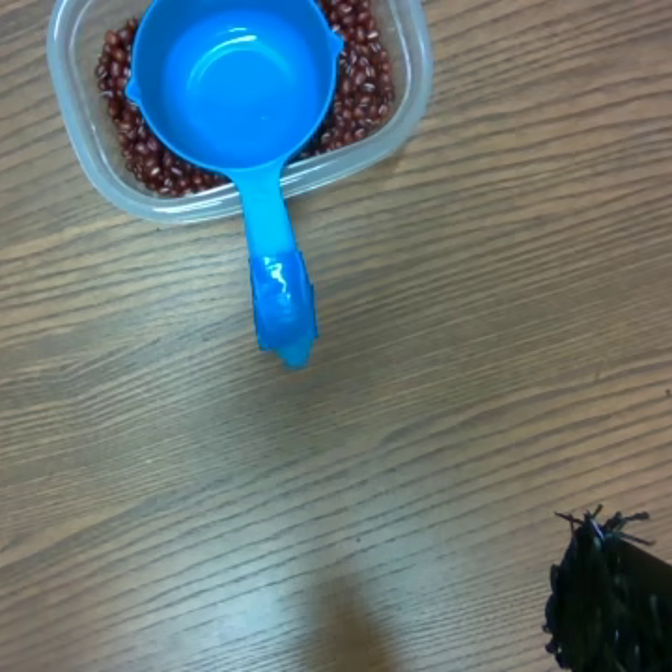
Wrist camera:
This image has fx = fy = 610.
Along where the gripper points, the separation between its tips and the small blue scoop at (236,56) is 10 in.
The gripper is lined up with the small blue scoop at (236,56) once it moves 1 in left and 3 in up.
